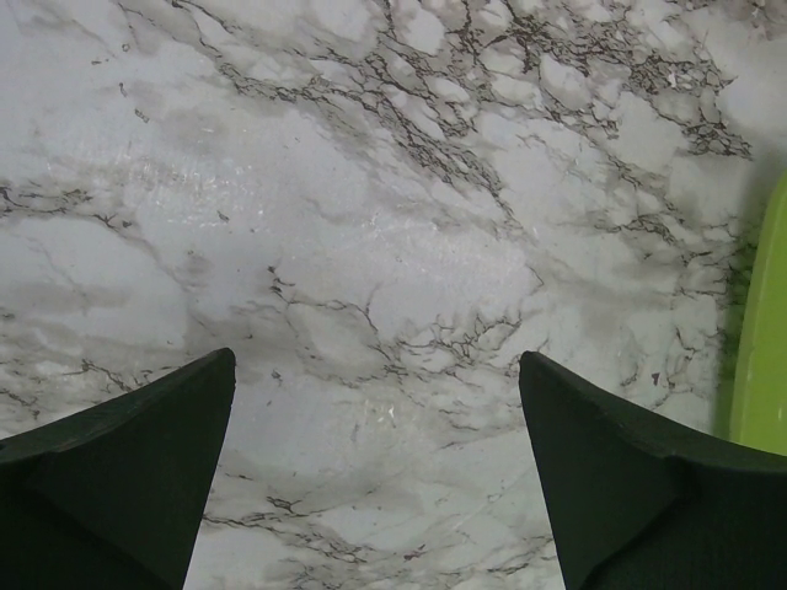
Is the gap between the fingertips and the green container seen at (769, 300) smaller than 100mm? no
